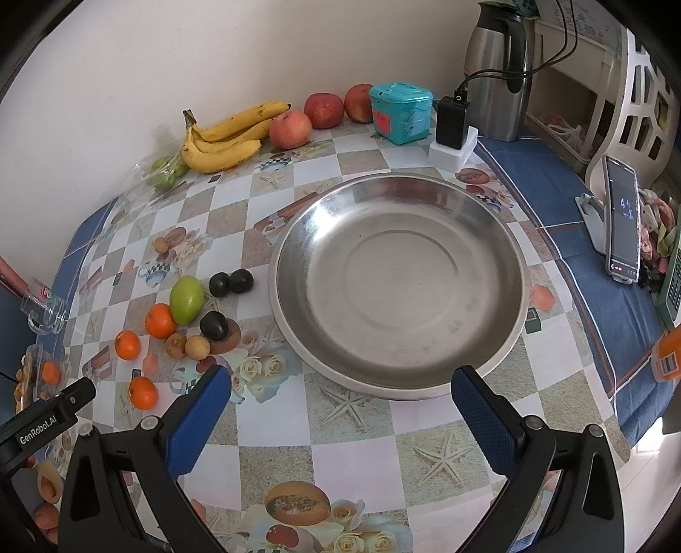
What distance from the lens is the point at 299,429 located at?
0.189m

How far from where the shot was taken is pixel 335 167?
1.109 feet

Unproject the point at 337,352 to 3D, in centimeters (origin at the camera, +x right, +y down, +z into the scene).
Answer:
(-0.1, 4.9, 21.0)

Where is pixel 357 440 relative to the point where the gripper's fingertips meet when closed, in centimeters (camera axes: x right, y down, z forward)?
(1.3, 7.8, 5.0)

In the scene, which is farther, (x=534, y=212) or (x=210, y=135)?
(x=210, y=135)

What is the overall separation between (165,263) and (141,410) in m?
0.203

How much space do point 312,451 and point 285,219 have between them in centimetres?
25.2

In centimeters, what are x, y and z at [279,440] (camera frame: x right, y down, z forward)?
(-4.9, 12.2, 18.6)

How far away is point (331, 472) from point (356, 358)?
9.7cm

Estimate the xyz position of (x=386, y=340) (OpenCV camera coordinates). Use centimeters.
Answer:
(4.0, 4.1, 21.5)

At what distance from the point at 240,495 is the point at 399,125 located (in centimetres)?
48.0

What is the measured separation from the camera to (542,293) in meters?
0.206

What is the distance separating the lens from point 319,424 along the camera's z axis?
190 millimetres

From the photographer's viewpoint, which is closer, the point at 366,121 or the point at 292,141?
the point at 292,141

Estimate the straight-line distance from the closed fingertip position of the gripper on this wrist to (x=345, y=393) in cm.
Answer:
8.3

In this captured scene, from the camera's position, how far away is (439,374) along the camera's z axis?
0.184 meters

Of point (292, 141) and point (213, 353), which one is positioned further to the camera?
point (292, 141)

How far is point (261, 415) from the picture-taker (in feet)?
0.651

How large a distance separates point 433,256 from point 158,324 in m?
0.294

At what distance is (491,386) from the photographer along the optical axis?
0.588 feet

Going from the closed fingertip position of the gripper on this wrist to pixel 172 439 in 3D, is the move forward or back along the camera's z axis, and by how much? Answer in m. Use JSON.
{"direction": "back", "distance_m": 0.072}

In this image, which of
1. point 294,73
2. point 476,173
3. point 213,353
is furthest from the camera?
point 294,73

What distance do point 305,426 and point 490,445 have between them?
0.156 metres

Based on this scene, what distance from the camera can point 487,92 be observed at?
296 millimetres

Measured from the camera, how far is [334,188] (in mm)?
268

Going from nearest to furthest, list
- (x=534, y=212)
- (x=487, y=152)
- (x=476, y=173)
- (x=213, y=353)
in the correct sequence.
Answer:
(x=213, y=353), (x=534, y=212), (x=476, y=173), (x=487, y=152)

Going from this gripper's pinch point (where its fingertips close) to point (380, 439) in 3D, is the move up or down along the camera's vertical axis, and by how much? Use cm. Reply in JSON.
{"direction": "down", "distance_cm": 7.7}
